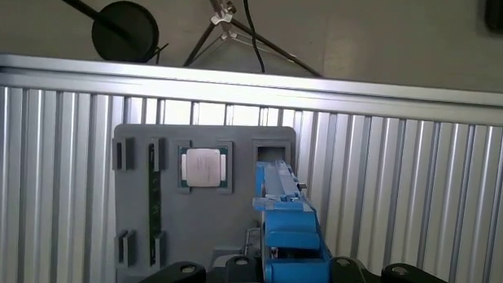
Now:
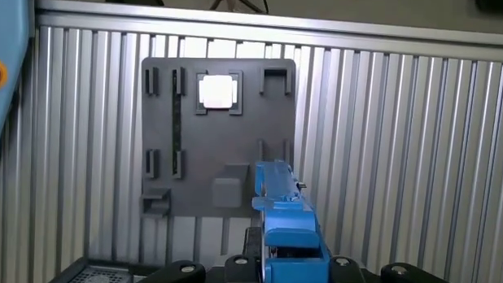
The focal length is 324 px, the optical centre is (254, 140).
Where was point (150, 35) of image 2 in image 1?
[125, 96]
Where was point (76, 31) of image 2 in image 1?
[38, 91]
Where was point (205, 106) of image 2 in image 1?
[188, 184]
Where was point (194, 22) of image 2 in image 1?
[175, 81]
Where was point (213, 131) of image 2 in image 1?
[198, 212]
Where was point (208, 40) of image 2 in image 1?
[193, 102]
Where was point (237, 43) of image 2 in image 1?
[226, 106]
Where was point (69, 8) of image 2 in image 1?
[29, 65]
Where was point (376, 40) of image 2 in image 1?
[386, 102]
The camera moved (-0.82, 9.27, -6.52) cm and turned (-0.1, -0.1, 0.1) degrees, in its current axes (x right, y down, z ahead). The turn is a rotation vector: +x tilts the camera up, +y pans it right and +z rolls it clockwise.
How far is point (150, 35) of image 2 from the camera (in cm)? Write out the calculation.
In image 1: (125, 96)
Lens distortion: small
Corrected for the turn = (125, 96) rotated by (0.1, 0.1, -0.1) degrees = (126, 96)
Shift in y = 96 − 35 = 61 px
Pixels from centre = 96 − 140 = -44 px
Depth = (focal length × move down − pixels from centre × move ahead) ÷ shift = (324 × 9.27 − (-44) × (-6.52)) ÷ 61 = (3003.48 − 286.88) ÷ 61 = 2716.6 ÷ 61 = 44.5 cm
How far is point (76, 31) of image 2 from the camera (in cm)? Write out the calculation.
In image 1: (38, 91)
Lens distortion: small
Corrected for the turn = (38, 91) rotated by (0.1, 0.1, -0.1) degrees = (39, 91)
Shift in y = 91 − 31 = 60 px
Pixels from centre = 91 − 140 = -49 px
Depth = (focal length × move down − pixels from centre × move ahead) ÷ shift = (324 × 9.27 − (-49) × (-6.52)) ÷ 60 = (3003.48 − 319.48) ÷ 60 = 2684 ÷ 60 = 44.7 cm
